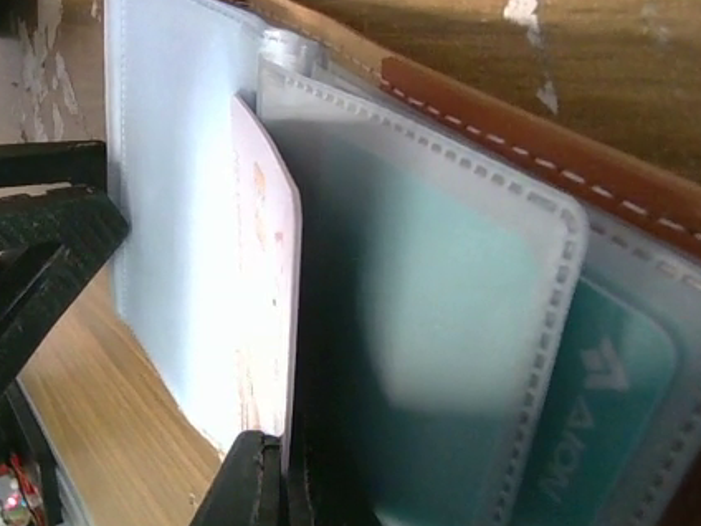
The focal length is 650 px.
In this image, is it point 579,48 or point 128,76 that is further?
point 128,76

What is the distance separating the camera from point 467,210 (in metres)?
0.075

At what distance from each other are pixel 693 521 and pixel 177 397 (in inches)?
5.00

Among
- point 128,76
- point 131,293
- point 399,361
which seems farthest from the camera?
point 131,293

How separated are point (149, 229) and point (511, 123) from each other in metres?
0.105

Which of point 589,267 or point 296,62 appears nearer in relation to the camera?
point 589,267

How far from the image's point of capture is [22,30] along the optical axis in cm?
24.6

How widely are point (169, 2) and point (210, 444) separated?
108 millimetres

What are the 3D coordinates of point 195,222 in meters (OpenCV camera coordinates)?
(-0.033, -0.009, 0.134)

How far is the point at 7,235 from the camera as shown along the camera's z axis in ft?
0.469

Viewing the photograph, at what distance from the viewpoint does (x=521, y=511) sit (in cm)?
8.2

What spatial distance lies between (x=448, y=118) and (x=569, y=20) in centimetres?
1.7

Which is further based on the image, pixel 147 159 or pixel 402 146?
pixel 147 159

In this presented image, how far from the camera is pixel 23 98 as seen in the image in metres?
0.266

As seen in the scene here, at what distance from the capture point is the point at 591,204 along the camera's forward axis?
6.7 cm

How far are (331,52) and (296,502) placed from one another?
0.062 m

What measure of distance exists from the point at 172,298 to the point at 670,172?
4.66 inches

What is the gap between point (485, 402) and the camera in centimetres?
7.8

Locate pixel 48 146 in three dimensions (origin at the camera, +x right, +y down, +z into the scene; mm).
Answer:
(-81, -31, 166)

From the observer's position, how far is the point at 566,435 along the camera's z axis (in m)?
0.074

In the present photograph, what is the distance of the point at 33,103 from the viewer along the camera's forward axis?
0.251m

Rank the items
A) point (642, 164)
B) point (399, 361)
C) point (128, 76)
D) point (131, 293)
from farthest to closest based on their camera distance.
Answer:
point (131, 293) → point (128, 76) → point (399, 361) → point (642, 164)

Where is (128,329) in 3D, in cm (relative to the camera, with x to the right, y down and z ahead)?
(-7.3, 2.2, 20.6)
